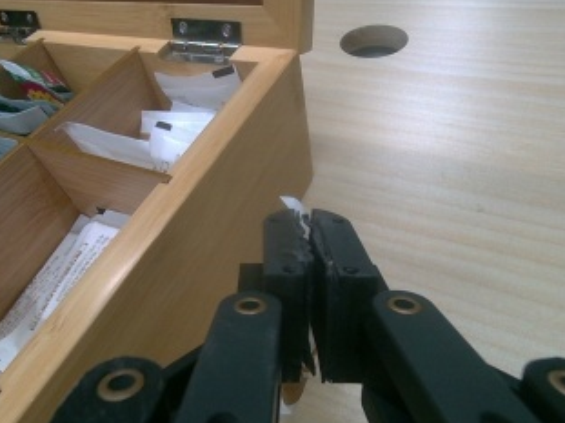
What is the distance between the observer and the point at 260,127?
0.487 feet

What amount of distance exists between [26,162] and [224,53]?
0.301 ft

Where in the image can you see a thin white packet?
[289, 204]

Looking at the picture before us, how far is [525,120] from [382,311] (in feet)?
0.690

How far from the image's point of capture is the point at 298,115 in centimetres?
17.8

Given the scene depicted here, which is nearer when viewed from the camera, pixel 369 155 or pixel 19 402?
pixel 19 402

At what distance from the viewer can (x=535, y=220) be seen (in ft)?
0.606

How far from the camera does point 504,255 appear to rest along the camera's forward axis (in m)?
0.176

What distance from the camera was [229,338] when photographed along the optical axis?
0.060m

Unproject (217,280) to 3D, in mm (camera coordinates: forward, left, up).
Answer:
(147, 25, -26)

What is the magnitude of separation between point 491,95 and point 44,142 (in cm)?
24.3

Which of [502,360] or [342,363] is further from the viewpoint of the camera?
[502,360]

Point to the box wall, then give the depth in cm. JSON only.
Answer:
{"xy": [246, 222], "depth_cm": 15.7}

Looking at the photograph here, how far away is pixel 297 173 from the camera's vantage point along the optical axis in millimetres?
195

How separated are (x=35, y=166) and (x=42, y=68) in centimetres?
9.4

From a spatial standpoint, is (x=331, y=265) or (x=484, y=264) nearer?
(x=331, y=265)

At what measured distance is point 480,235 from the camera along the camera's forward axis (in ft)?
0.602

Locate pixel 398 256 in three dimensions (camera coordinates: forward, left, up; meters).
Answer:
(0.182, -0.053, -0.021)

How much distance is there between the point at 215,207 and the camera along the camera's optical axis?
0.134m
